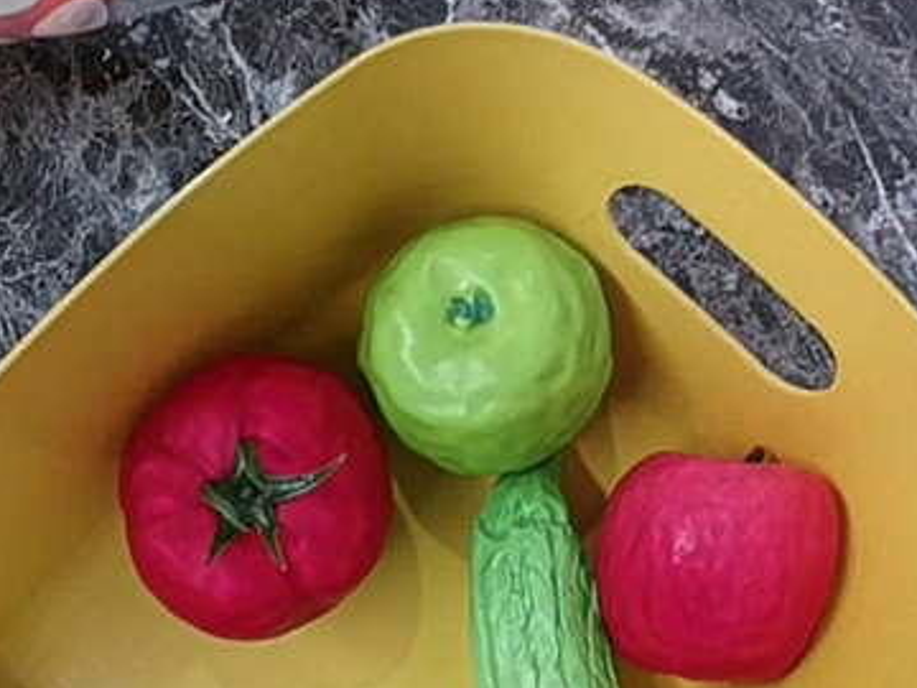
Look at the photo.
To widen the gap between the red tomato seen at 253,475 and the cucumber seen at 546,673 by nudging only the cucumber seen at 546,673, which side of the cucumber seen at 546,673 do you touch, right or left, in the camera's view?
left
If the photo were rotated 90 degrees clockwise, would the cucumber seen at 546,673 appear above or below the red tomato seen at 253,475?
below
Looking from the bottom of the picture upward, is the red tomato seen at 253,475 seen later than the cucumber seen at 546,673?
yes
